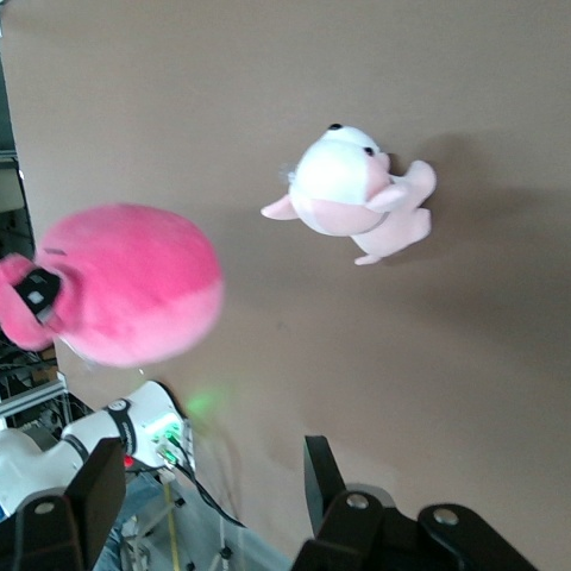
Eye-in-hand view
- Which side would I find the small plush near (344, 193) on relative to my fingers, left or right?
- Right
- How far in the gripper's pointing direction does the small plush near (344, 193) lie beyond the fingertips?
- 304 mm
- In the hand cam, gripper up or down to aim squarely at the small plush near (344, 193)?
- Up
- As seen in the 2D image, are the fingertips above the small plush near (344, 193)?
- No
